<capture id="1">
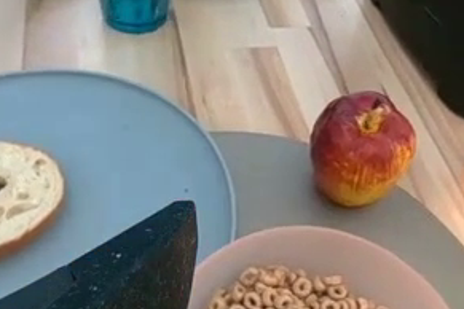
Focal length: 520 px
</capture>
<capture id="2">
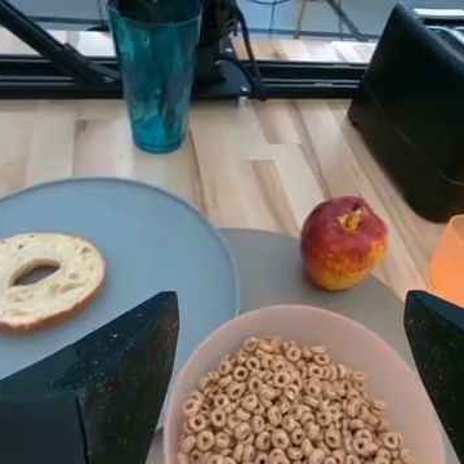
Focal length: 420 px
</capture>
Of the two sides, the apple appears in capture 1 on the right.
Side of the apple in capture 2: right.
